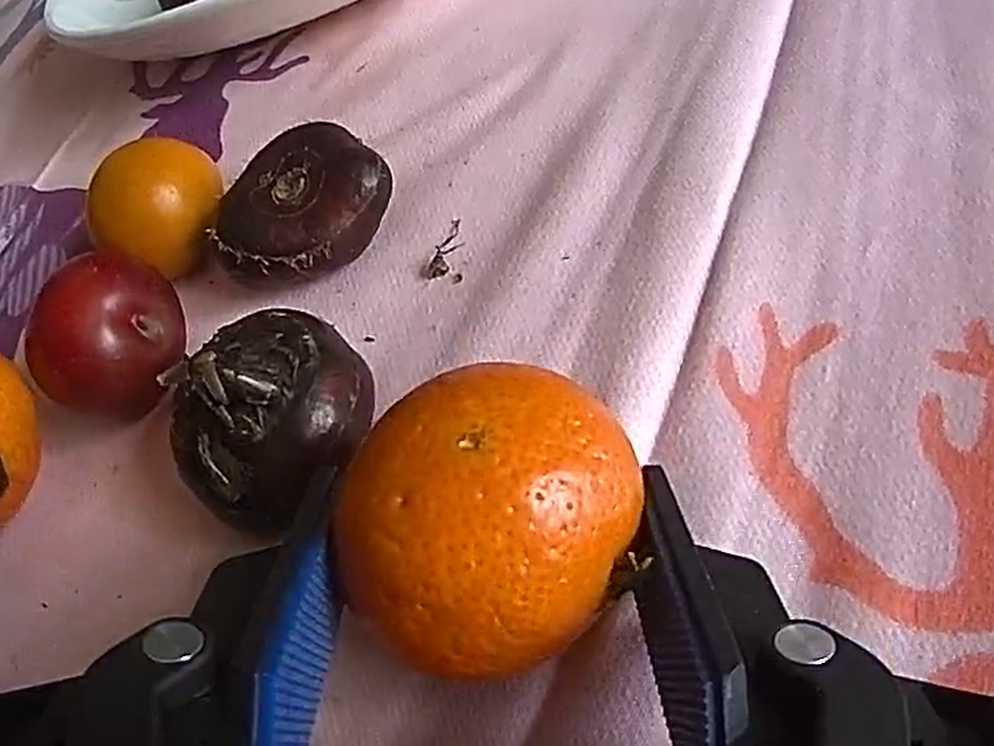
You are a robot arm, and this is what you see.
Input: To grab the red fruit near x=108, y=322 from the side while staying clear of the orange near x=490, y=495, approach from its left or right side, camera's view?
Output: Left.
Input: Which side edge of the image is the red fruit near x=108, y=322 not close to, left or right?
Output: Right.
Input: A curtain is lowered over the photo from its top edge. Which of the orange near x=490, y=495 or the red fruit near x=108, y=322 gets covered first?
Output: The red fruit.
